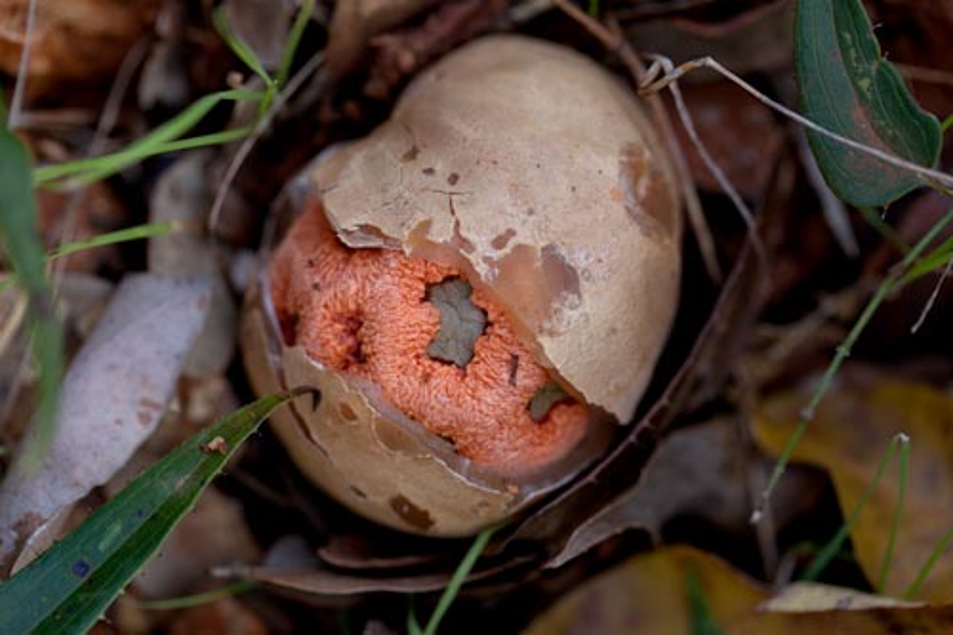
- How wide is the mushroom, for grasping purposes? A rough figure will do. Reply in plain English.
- I'd put it at 4 centimetres.
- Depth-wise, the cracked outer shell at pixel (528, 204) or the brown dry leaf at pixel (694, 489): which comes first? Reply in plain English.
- It looks like the cracked outer shell is nearer.
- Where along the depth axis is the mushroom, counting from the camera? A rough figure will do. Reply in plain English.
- Maybe 17 centimetres.
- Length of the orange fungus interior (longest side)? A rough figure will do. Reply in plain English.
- About 4 centimetres.
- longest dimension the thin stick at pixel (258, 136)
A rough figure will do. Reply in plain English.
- About 2 centimetres, I think.
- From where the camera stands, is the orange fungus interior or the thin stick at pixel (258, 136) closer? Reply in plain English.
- The orange fungus interior, it seems.
